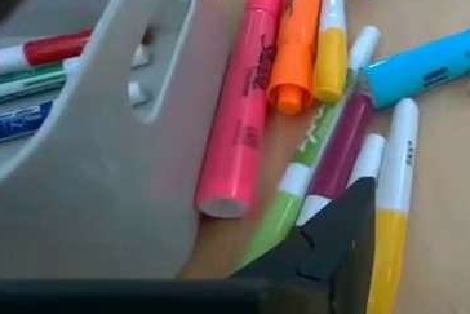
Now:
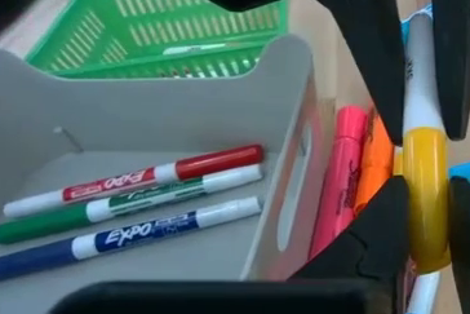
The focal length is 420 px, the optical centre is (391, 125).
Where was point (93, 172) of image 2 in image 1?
out of view
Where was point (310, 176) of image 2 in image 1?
[200, 41]
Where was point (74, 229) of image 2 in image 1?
out of view
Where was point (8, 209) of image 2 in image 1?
out of view
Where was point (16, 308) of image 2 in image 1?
out of view
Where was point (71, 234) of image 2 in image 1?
out of view
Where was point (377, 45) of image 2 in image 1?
moved
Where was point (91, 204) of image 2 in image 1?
out of view
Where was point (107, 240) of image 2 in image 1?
out of view
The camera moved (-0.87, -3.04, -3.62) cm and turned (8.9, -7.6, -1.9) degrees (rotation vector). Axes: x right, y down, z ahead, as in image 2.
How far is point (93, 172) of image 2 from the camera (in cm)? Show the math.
In image 1: out of view, so can't triangulate
Depth by eye ≈ 24.6 cm
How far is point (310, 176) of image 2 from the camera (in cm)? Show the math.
In image 1: (200, 41)
Lens distortion: small
With the camera's turn undone = (200, 41) rotated by (-8.9, 7.6, 1.9) degrees = (268, 105)
Shift in y = 105 − 176 = -71 px
Pixels from centre = 105 − 125 = -20 px
Depth = (focal length × move down − pixels from centre × move ahead) / shift = (420 × (-3.04) − (-20) × (-3.62)) / (-71) = (-1276.8 − 72.4) / (-71) = -1349.2 / (-71) = 19.0 cm
